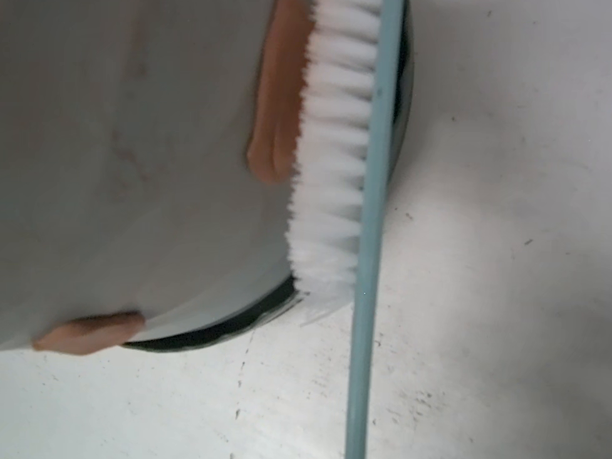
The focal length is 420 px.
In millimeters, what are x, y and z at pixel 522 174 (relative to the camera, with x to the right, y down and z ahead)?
(80, -19, 149)

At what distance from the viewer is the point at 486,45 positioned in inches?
6.48

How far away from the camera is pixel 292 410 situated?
174 mm

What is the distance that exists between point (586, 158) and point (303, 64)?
0.350ft

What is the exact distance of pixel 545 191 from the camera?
144mm

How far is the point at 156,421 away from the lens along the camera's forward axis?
0.206 metres

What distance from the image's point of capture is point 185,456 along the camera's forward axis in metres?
0.194

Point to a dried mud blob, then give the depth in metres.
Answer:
(275,91), 0.098 metres

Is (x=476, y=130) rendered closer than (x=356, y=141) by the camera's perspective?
No

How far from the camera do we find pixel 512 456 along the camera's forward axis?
13.3cm

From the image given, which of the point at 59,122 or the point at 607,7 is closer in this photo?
the point at 59,122

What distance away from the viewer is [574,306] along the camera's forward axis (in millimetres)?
134

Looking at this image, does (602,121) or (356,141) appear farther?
(602,121)

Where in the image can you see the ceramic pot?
[0,110]

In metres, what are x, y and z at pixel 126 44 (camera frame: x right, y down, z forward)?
(-0.028, -0.027, 0.071)

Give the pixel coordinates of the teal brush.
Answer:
(374, 174)

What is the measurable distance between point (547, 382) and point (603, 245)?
4.7 centimetres

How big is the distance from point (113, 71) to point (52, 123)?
0.012 metres

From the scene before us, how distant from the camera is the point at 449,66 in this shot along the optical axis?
6.68 inches
